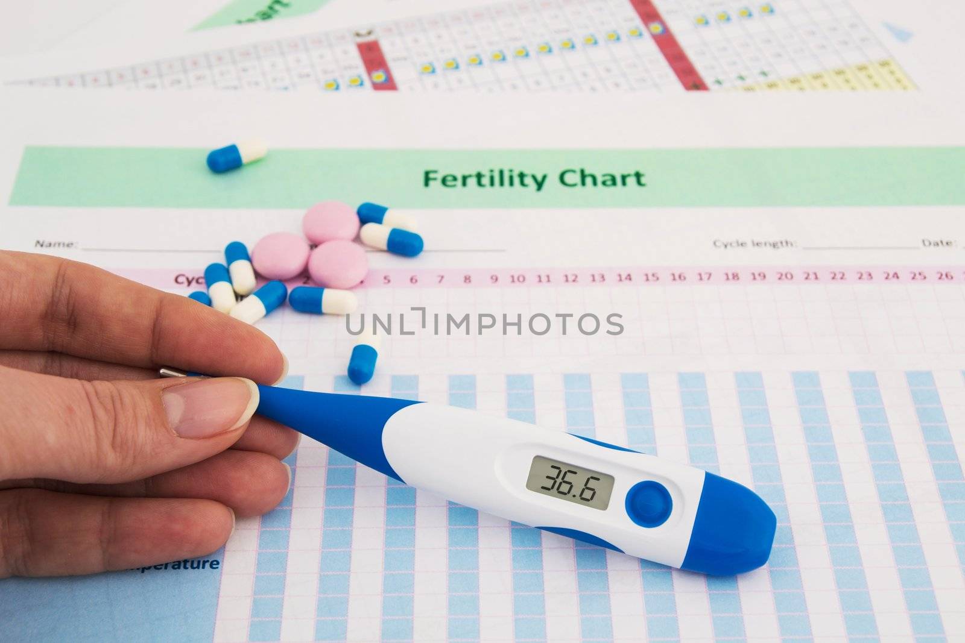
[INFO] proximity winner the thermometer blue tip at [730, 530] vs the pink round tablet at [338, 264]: thermometer blue tip
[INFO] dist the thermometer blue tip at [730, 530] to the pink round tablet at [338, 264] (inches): 4
